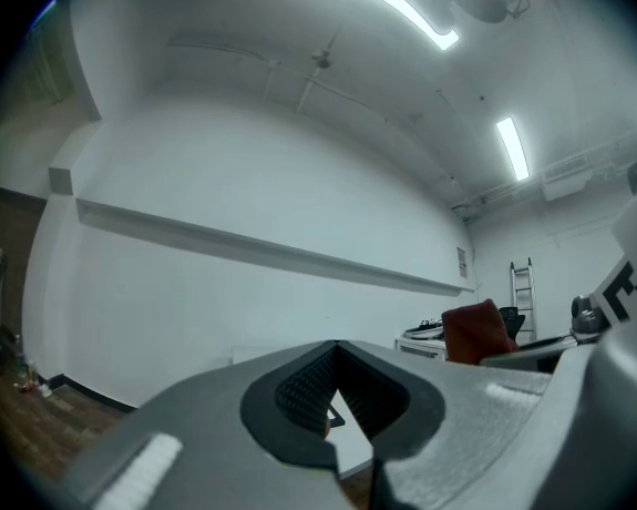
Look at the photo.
1. When you look at this photo, can you tell me which of the two, the cloth at (472, 330) or the point at (351, 166), is positioned farther away from the camera that took it?
the point at (351, 166)
2. Seen from the camera, which is farther off, the point at (399, 225) or the point at (357, 295)?
the point at (399, 225)
3. What's the depth of the point at (397, 325) in this frame?
approx. 1.6m
4. What distance separates the point at (474, 359) from the camera?
approx. 0.1m
5. What's the z-distance of the point at (291, 345) from the camera?
approx. 1.1m
6. What's the spatial distance between the point at (442, 289) and the cloth at (472, 330)?
approx. 2.6m
7. In this image, is the point at (442, 289) over 5m away from the camera? Reply YES or NO.
NO
